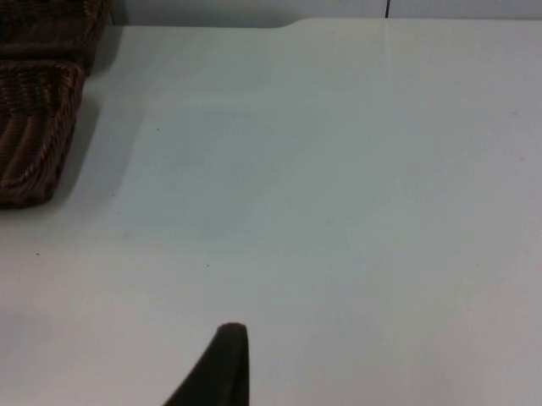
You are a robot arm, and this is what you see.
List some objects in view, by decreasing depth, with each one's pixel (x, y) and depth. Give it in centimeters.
- brown wicker basket: [70, 30]; 70.2 cm
- brown wicker basket: [40, 101]; 58.6 cm

